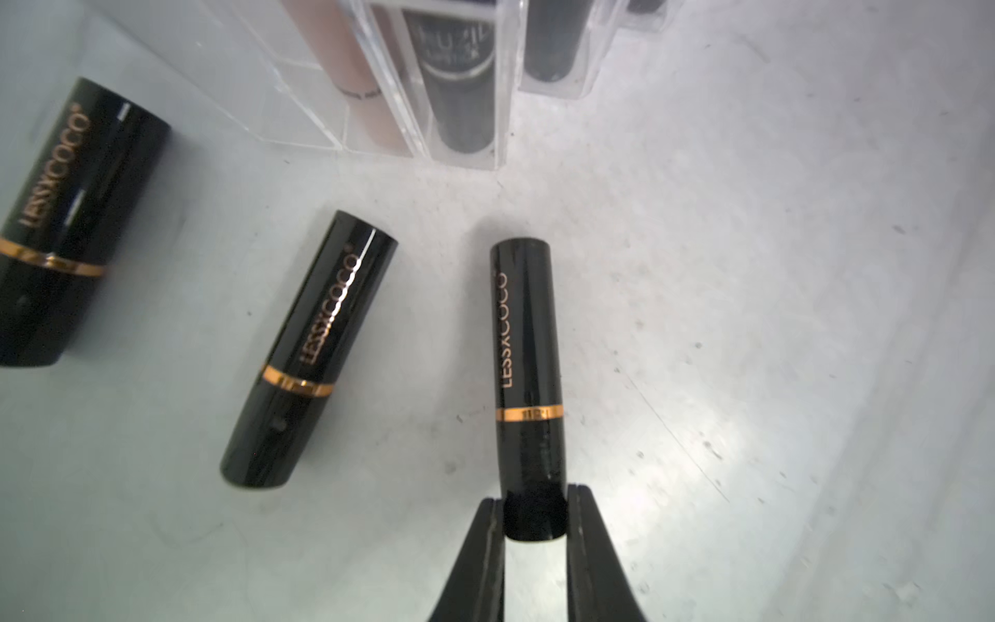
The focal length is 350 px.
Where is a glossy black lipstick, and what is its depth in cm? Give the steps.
Pixel: (526, 353)
Opposite edges: (495, 391), (560, 388)
Span in pixels = √((560 − 495)² + (391 − 388)²) = 65 px
Actual span ≈ 1.8 cm
Depth = focal length × actual span ÷ span in pixels = 350 × 1.8 ÷ 65 = 9.7 cm
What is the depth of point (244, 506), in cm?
11.2
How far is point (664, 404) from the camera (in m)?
0.125
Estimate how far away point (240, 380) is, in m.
0.113
